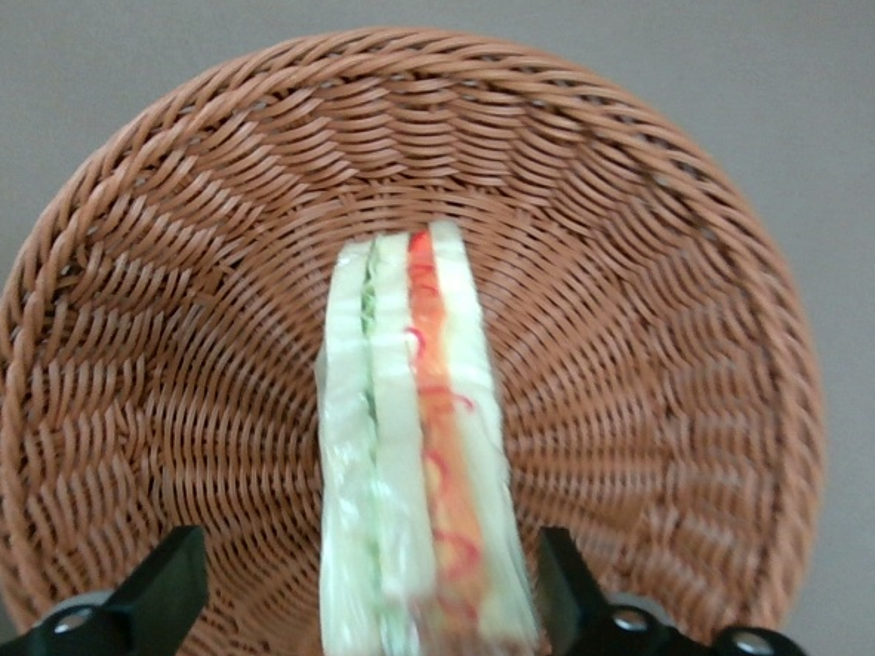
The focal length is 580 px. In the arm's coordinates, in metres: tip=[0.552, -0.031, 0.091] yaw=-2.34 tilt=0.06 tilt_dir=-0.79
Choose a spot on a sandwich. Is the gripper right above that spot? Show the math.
Sandwich: pixel (415, 471)
Spot straight below the gripper: (376, 536)
Error right in the image: about 0.012 m
Error up in the image: about 0.025 m
Image right, in the arm's axes = (cos(yaw), sin(yaw)) = (cos(-2.34), sin(-2.34)) = (-0.696, -0.718)
Image up, in the arm's axes = (-sin(yaw), cos(yaw)) = (0.718, -0.696)
Move = error right * image right + error up * image up = 0.012 * (-0.696, -0.718) + 0.025 * (0.718, -0.696) = (0.010, -0.026) m
Goal = tip + move = (0.552, -0.031) + (0.010, -0.026) = (0.562, -0.057) m
Length of the move = sqrt(0.010^2 + (-0.026)^2) = 0.028 m
Lined up (within 0.02 m)? 0.028 >= 0.02, so no
